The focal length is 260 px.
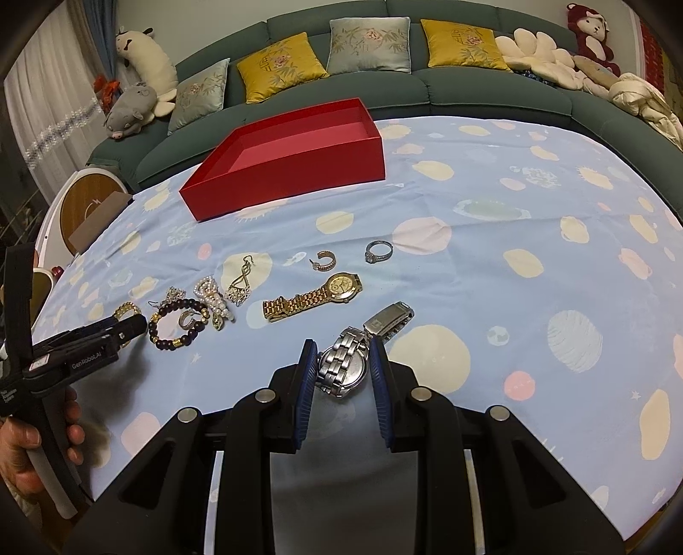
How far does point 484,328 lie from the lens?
139mm

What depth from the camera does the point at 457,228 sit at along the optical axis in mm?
197

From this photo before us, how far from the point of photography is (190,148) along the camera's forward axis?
906 millimetres

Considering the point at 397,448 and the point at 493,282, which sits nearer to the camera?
the point at 397,448

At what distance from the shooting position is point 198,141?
89.8 cm

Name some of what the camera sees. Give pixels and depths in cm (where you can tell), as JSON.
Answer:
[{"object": "hoop earring", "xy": [323, 259]}, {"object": "stone ring", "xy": [377, 251]}, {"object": "pearl strand", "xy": [213, 299]}, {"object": "silver watch", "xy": [343, 365], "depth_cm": 12.2}, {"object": "gold watch", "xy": [313, 297], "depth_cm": 18.0}]

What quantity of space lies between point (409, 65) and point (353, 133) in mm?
992

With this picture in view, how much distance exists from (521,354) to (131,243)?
1.626ft

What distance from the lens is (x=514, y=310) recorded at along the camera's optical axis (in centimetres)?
14.1

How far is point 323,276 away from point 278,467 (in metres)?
0.133

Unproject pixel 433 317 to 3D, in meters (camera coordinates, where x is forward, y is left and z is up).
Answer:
(0.153, -0.056, -0.025)

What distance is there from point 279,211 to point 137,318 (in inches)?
7.04

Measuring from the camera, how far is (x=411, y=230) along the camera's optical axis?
0.206 m

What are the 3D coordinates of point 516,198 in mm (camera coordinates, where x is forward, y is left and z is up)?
(209, -171, 77)

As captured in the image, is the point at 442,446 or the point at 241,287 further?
the point at 241,287

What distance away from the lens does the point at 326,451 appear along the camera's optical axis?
11.2cm

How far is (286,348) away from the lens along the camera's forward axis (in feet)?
0.524
